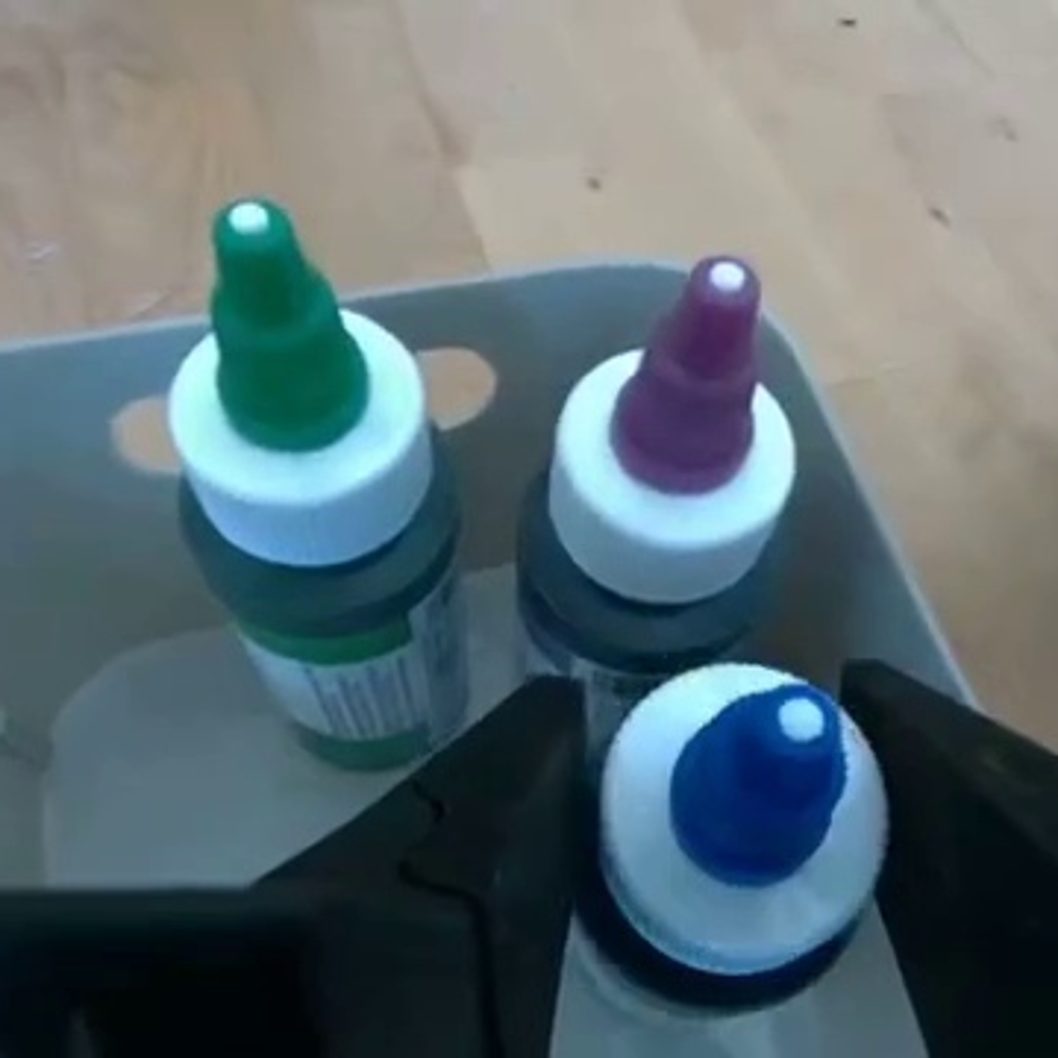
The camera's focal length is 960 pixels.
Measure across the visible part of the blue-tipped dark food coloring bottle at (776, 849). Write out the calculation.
Real size ≈ 2.5 cm
Edges: (602, 818), (876, 867)
Size in pixels = sqrt((876 - 602)^2 + (867 - 818)^2) = 278 px
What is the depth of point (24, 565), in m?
0.14
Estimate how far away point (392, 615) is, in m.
0.12
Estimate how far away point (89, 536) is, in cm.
14.4
